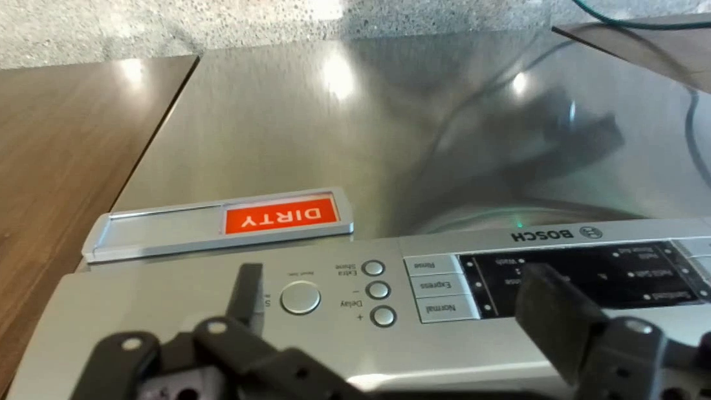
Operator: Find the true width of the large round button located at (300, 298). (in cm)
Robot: ~2.1 cm.
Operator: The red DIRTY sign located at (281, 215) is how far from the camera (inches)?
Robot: ~12.8 in.
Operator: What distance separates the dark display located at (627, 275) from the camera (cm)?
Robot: ~24.7 cm.
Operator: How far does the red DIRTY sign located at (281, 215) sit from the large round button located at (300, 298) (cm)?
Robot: ~8.9 cm.
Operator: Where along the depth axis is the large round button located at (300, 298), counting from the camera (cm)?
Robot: ~25.0 cm.
